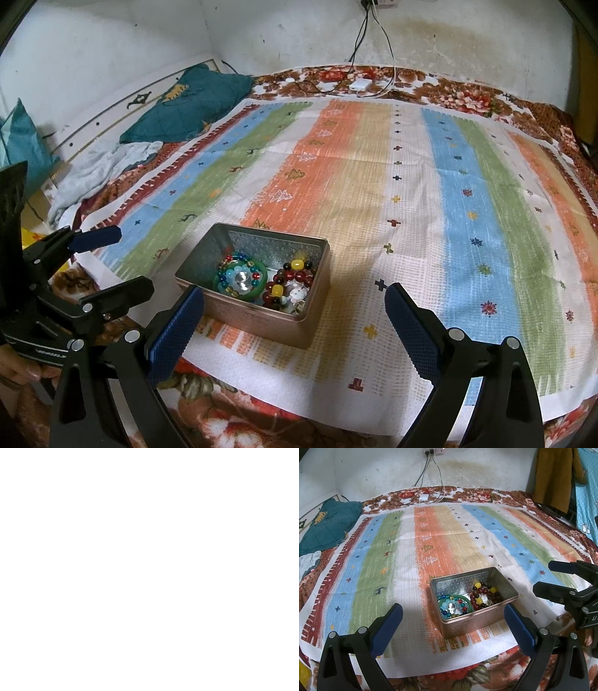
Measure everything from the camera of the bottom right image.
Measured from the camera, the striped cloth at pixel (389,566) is 346 millimeters away.
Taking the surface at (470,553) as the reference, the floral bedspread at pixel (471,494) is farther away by 538 millimeters.
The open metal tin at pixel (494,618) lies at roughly 207 millimeters from the camera.
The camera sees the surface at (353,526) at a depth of 581 millimeters.
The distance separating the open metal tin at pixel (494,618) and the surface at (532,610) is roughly 102 millimeters.
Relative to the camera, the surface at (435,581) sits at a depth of 232 millimeters.
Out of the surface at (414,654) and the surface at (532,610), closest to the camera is the surface at (414,654).
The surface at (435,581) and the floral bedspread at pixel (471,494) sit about 993 millimeters from each other.
